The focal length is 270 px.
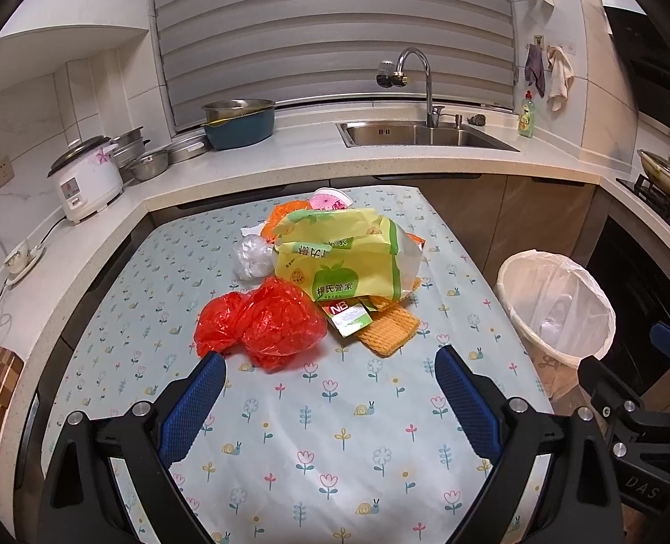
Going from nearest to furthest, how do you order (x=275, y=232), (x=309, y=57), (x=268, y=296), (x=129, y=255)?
(x=268, y=296) < (x=275, y=232) < (x=129, y=255) < (x=309, y=57)

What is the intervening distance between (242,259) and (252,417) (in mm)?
213

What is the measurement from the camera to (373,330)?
292mm

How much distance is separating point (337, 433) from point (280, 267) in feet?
0.587

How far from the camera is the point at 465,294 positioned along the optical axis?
334 millimetres

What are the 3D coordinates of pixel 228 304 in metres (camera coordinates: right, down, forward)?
(-0.120, 0.037, 0.291)

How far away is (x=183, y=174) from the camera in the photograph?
69.1cm

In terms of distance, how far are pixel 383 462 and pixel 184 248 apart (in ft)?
1.678

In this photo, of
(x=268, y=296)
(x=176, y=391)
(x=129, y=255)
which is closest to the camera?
(x=176, y=391)

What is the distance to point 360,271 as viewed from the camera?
287 mm

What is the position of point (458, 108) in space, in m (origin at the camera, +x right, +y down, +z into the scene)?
(0.557, -0.733, 0.975)

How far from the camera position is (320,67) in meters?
0.897

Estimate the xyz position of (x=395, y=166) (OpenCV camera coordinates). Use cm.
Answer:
(14.2, -24.8, 59.7)

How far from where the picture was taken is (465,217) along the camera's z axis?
2.349 ft

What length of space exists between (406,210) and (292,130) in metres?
0.684

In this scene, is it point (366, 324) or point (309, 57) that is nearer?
point (366, 324)

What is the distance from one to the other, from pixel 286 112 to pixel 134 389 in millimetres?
1096

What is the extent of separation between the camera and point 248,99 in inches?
34.41

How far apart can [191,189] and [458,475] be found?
0.729m

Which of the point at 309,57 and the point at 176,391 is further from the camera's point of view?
the point at 309,57

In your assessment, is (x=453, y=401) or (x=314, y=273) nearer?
(x=453, y=401)

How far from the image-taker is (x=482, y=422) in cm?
6.8

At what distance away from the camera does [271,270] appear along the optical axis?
0.381 m
